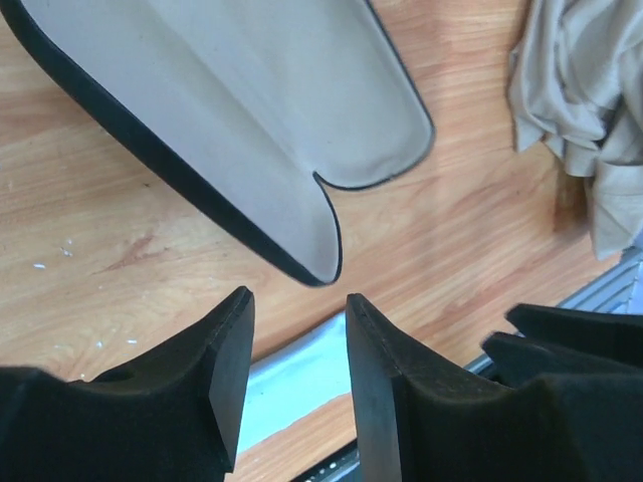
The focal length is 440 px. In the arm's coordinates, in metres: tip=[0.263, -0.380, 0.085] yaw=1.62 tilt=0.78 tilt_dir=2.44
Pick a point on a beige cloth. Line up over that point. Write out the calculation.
Beige cloth: at (617, 75)
Where the gripper would land: (214, 240)
Gap right in the picture ≈ 0.270 m
Gap up in the picture ≈ 0.083 m
Picture right, in the arm's axes = (cos(yaw), sin(yaw)) = (cos(1.62), sin(1.62)) = (-0.049, 0.999)
Picture up, in the arm's axes = (-sin(yaw), cos(yaw)) = (-0.999, -0.049)
Move = gap right · picture right + gap up · picture up = 0.270 · (-0.049, 0.999) + 0.083 · (-0.999, -0.049) = (-0.096, 0.266) m
Target = tip + move = (0.263, -0.380) + (-0.096, 0.266) = (0.167, -0.114) m
Length of the move = √((-0.096)² + 0.266²) = 0.283 m
Lined up to begin with (within 0.02 m)? 0.283 ≥ 0.02, so no
